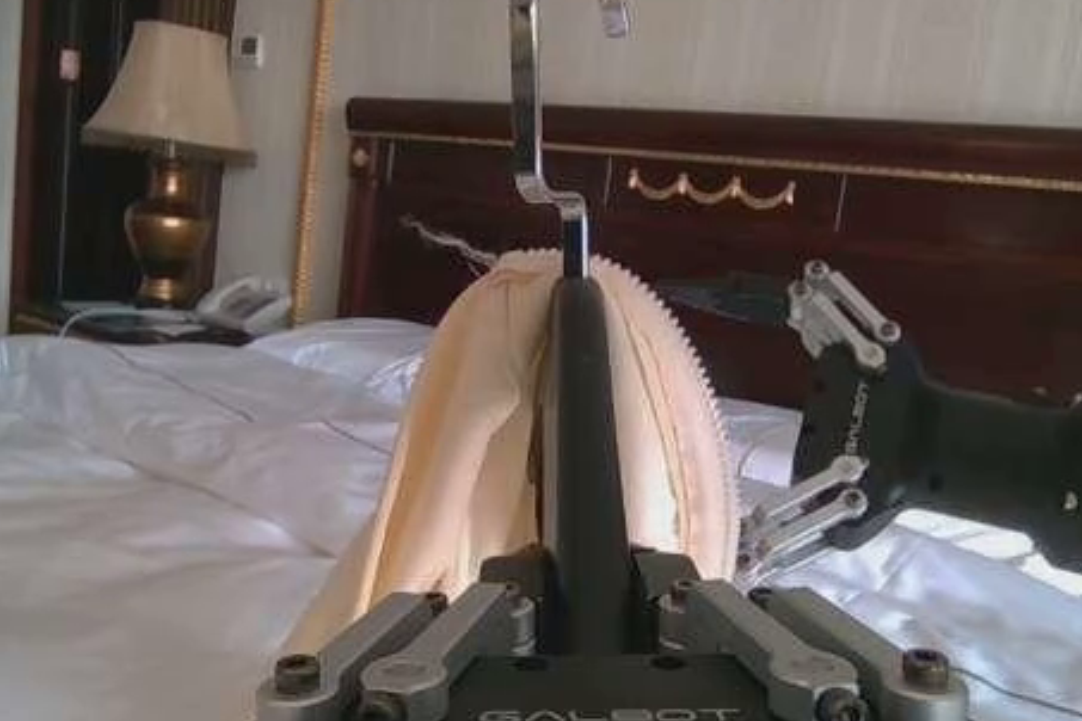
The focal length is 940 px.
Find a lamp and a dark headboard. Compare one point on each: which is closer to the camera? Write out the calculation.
Lamp: pixel (168, 108), depth ≈ 233.7 cm
Dark headboard: pixel (1047, 261), depth ≈ 149.6 cm
Depths: 149.6 < 233.7
Closer to the camera: dark headboard
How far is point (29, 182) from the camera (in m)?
3.379
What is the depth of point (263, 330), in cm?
229.7
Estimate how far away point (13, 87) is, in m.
3.349
